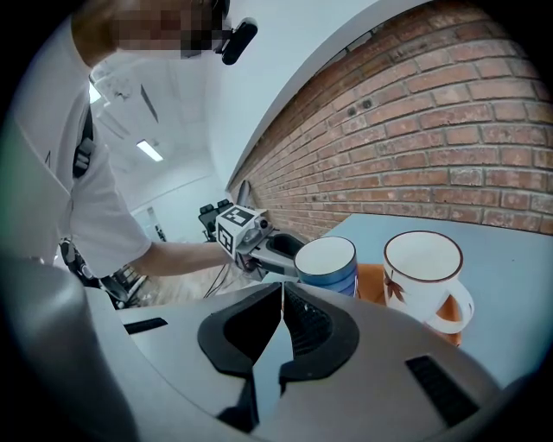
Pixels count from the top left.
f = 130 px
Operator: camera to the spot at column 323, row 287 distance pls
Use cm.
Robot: Around 12.6 cm.
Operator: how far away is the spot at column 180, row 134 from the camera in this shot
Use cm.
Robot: Around 241.1 cm.
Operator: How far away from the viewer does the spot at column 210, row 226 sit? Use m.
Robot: Around 2.754 m.
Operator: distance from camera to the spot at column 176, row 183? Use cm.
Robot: Around 333.4 cm.
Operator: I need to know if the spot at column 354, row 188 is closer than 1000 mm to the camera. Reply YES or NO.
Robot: YES.
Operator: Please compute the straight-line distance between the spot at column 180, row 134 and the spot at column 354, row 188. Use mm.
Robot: Around 3939 mm.
